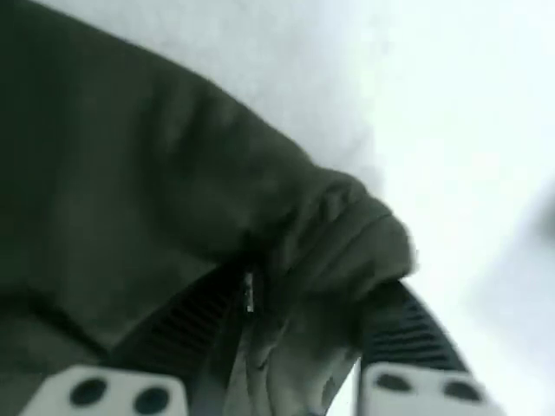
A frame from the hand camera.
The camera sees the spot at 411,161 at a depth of 125mm.
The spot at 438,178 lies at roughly 127mm from the camera.
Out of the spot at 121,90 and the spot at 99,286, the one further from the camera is the spot at 99,286.
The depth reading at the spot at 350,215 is 112mm.
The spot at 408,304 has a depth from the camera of 103mm.
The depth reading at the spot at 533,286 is 142mm.
